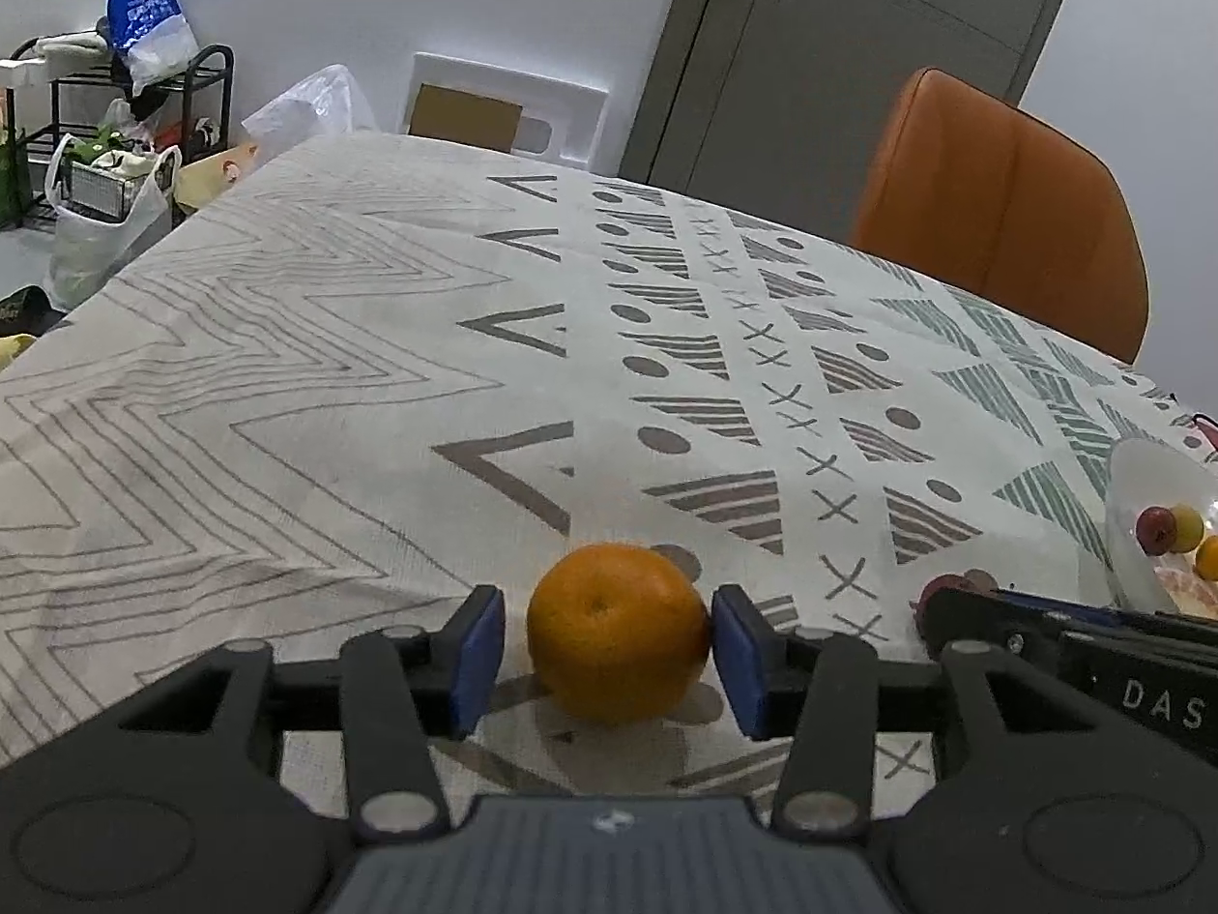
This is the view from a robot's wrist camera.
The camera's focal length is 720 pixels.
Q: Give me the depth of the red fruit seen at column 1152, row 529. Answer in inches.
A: 10.8 inches
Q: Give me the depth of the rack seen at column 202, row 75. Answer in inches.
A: 51.6 inches
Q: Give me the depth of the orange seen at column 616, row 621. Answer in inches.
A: 5.4 inches
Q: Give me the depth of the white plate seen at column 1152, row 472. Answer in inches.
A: 11.7 inches
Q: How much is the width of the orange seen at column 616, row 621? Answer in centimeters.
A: 3.7 centimeters
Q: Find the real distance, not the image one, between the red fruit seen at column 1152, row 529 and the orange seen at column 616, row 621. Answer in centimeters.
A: 29.7 centimeters
